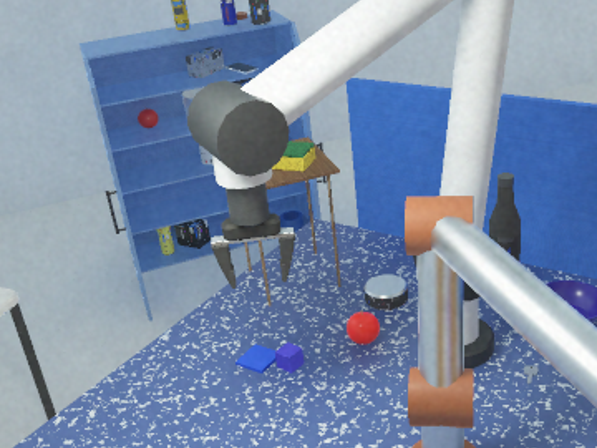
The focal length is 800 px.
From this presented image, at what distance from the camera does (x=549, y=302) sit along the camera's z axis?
32.66 inches

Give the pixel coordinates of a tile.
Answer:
(257, 359)

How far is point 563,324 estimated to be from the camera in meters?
0.800

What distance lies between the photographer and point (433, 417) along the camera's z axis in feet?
3.415

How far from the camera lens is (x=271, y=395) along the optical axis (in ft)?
4.417

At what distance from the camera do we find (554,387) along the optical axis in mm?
1276

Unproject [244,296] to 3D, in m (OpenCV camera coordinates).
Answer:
(-0.109, 0.148, 1.641)

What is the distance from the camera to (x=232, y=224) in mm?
1097

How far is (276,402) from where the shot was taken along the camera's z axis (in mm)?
1329

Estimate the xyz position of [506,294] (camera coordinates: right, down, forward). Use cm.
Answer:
(23.0, 7.8, 86.9)

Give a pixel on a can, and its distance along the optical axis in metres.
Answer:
[385, 292], 1.525 metres

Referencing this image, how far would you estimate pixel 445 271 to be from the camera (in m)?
1.015
